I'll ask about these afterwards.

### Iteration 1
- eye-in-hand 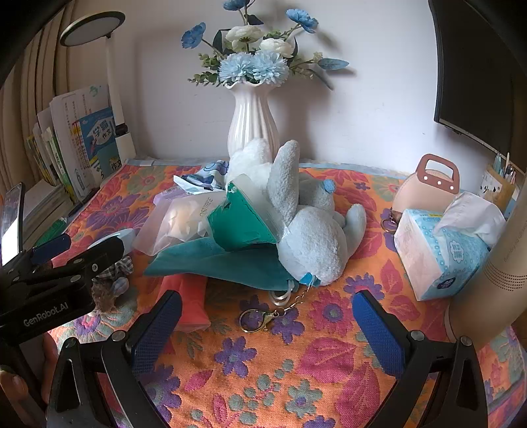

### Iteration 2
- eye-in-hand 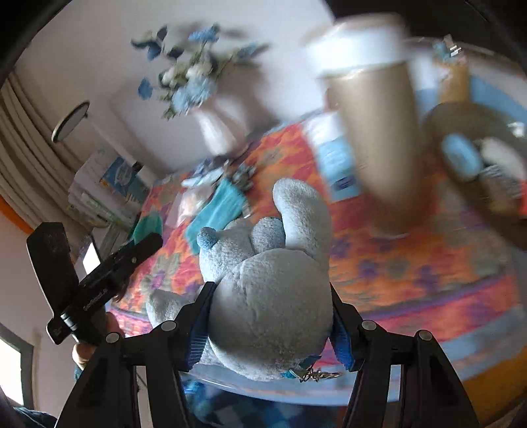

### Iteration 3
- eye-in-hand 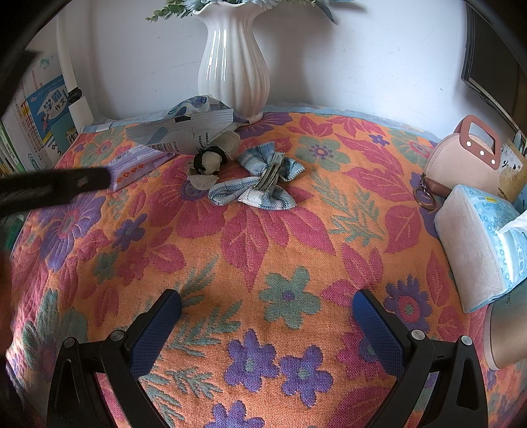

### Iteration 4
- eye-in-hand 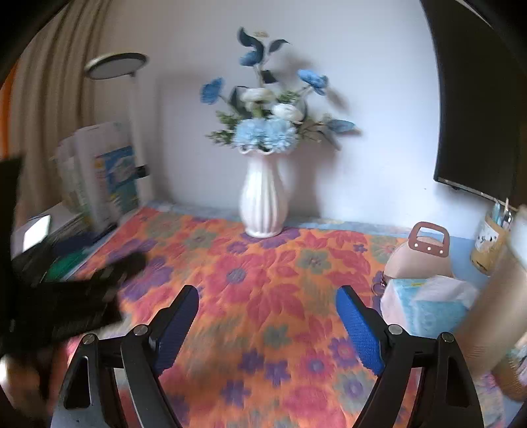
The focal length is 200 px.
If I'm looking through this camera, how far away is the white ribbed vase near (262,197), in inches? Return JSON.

{"result_in": 14.1}

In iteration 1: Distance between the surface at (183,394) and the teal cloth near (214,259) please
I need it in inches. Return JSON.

{"result_in": 4.5}

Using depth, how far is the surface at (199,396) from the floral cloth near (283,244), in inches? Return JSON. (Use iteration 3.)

{"result_in": 4.2}

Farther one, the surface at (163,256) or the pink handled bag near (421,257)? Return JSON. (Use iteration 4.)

{"result": "surface at (163,256)"}

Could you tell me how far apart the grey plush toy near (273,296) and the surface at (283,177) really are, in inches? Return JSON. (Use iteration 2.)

{"result_in": 11.2}

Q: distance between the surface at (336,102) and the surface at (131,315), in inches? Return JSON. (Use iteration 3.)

{"result_in": 16.1}

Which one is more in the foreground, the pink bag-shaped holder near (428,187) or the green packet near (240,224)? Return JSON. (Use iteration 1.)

{"result": "green packet"}

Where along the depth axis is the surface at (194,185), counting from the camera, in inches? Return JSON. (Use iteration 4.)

{"result_in": 21.0}

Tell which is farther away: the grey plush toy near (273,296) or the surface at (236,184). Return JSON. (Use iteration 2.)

{"result": "surface at (236,184)"}

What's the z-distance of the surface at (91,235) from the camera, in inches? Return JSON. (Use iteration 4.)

{"result_in": 16.7}

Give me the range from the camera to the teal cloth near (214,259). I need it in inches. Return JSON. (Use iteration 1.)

{"result_in": 6.5}

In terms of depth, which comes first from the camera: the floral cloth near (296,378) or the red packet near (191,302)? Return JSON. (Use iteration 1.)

{"result": "floral cloth"}

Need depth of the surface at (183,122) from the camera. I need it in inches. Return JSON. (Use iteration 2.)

{"result_in": 20.4}

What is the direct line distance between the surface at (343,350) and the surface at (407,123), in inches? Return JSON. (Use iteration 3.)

{"result_in": 17.0}

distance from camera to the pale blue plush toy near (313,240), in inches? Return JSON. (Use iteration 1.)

{"result_in": 5.7}

